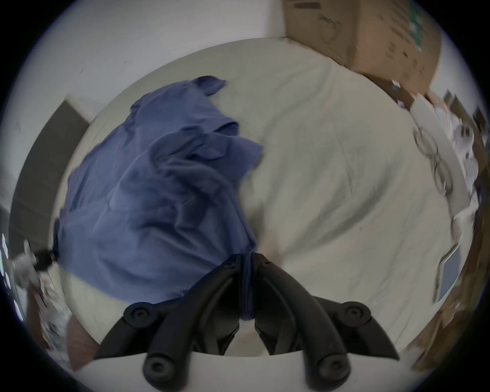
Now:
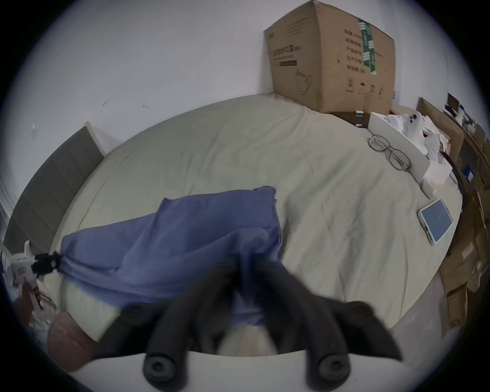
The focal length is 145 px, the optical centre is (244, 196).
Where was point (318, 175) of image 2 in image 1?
[360, 190]
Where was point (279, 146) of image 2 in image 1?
[299, 116]
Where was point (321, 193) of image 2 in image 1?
[360, 230]
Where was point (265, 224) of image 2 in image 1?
hidden
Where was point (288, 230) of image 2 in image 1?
hidden
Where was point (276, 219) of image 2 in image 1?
hidden
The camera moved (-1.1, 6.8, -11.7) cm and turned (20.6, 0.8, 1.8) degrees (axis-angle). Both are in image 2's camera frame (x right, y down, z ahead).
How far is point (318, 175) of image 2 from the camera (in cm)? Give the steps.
Same point in image 1: (360, 190)
Lens distortion: too large to triangulate
Depth by eye: about 23.2 cm
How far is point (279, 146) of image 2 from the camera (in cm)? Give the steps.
Same point in image 1: (299, 116)
Lens distortion: too large to triangulate
Depth by eye: about 31.0 cm
